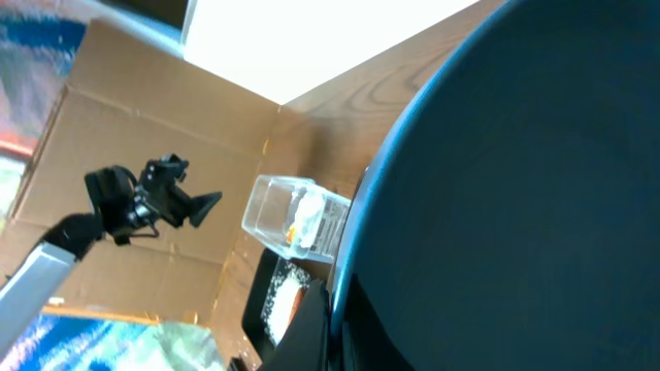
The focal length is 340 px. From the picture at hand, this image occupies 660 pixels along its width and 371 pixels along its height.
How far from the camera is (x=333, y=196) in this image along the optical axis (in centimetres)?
55.9

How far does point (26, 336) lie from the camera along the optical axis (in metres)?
0.894

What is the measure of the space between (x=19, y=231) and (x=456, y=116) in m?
1.150

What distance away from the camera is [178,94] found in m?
1.042

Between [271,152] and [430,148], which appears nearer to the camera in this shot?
[430,148]

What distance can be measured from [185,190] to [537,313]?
1071mm

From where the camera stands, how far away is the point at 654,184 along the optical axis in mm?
129

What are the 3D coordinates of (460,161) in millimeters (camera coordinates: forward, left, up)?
(109, -44, 7)

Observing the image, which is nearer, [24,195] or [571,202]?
[571,202]

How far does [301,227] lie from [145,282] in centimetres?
67.9

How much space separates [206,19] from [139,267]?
73.3 centimetres

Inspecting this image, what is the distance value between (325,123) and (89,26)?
0.724 m

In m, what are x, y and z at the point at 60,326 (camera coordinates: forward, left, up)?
(0.926, 0.745, -0.398)

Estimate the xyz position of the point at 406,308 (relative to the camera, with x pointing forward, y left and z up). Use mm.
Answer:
(109, -26, -41)

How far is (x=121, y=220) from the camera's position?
582 millimetres

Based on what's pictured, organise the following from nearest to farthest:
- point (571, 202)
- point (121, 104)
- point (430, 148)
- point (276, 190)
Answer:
point (430, 148), point (571, 202), point (276, 190), point (121, 104)

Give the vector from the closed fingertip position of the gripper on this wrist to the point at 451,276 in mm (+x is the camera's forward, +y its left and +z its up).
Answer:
(21, -43, 3)

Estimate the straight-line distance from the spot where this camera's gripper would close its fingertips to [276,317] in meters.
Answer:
0.655

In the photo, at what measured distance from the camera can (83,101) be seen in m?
0.920

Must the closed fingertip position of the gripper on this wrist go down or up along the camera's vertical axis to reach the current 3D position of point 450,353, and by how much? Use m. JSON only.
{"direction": "down", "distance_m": 0.024}

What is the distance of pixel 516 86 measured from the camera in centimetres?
10.7

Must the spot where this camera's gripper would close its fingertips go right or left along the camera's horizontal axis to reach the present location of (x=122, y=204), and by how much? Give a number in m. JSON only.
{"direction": "left", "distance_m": 0.362}

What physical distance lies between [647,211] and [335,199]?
1.459ft

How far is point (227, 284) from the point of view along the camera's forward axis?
106.8 centimetres

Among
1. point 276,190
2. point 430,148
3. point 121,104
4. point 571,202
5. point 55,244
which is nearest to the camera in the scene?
point 430,148

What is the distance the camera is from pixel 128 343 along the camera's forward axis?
100.4 cm
